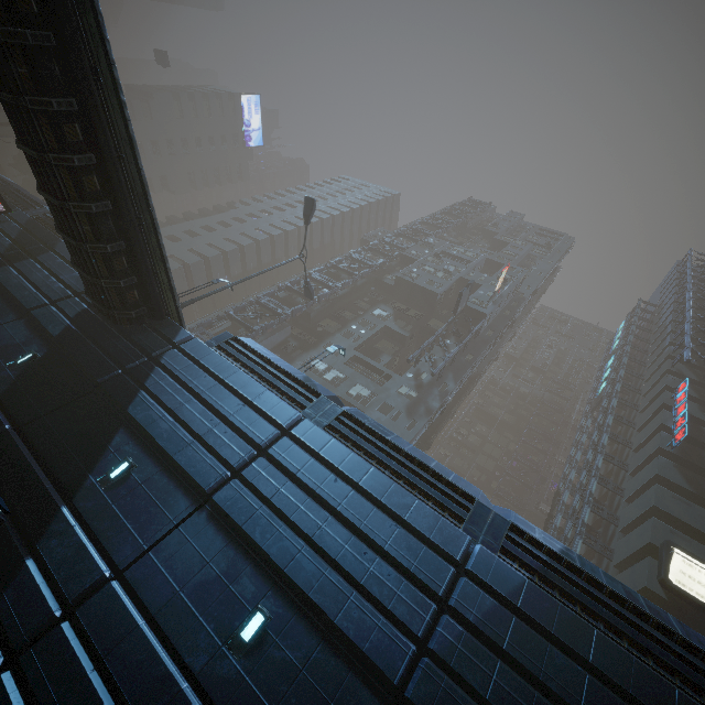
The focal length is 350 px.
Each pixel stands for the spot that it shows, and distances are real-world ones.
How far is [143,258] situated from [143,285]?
115 cm

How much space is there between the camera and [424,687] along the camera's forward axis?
265 inches

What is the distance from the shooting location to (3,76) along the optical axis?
9211 millimetres

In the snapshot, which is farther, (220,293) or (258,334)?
(220,293)

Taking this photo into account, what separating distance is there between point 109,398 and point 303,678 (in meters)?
9.61

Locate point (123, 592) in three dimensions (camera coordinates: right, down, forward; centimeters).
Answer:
(-488, 512, 753)

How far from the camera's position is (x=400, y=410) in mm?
30859

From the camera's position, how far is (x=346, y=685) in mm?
6820

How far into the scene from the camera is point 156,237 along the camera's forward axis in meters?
12.4

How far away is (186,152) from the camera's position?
7019 cm

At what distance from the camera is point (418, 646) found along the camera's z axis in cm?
738

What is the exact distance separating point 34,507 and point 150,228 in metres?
9.04

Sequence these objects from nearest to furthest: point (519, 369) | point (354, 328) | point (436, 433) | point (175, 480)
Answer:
point (175, 480)
point (436, 433)
point (354, 328)
point (519, 369)

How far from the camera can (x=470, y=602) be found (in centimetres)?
789

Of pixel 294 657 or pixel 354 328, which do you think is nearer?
pixel 294 657

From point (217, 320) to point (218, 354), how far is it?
22.9m

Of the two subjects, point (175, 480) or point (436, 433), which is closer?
point (175, 480)

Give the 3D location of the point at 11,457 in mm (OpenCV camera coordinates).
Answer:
(-9196, 2837, 9508)

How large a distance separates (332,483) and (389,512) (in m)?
1.72

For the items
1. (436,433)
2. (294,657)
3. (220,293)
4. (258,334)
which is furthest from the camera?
(220,293)

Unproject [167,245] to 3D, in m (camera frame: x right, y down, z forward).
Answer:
(-26.55, -15.45, 50.72)

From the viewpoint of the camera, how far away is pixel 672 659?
7777 millimetres

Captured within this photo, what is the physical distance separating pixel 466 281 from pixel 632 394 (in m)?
22.8
